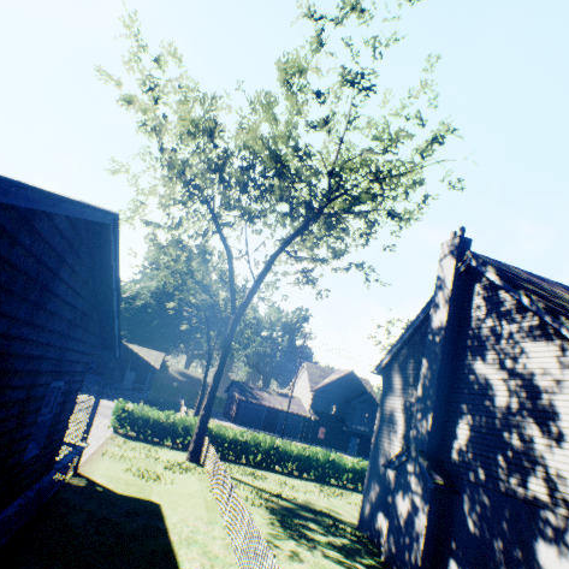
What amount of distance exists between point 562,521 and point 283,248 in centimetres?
1698

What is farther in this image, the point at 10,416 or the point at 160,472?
the point at 160,472

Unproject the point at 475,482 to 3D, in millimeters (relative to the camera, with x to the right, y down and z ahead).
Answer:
(5679, 5977, 11663)

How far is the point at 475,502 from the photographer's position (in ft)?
37.5

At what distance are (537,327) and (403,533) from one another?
793cm

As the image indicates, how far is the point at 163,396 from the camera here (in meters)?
65.9

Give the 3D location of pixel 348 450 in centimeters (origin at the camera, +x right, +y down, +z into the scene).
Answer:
(878, 2342, 5351)

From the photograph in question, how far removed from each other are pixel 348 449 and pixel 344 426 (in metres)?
3.60

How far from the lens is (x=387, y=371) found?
18.2 m

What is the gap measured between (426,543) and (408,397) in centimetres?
540

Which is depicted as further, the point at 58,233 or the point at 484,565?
the point at 484,565

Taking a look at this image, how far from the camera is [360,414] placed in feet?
196

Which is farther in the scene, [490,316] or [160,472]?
[160,472]

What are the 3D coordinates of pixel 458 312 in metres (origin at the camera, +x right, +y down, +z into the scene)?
(6.41, 1.09, 14.81)

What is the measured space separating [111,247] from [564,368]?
1135 cm

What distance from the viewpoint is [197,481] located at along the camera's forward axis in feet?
54.8

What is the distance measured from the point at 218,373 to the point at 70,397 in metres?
12.6

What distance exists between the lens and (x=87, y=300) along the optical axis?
8.34 m

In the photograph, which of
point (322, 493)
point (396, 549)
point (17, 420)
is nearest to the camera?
point (17, 420)

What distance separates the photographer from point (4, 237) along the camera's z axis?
166 inches

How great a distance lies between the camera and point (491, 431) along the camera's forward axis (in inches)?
464

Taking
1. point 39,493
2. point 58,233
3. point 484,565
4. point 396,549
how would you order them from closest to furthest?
point 58,233 → point 39,493 → point 484,565 → point 396,549

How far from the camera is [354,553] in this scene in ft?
43.1
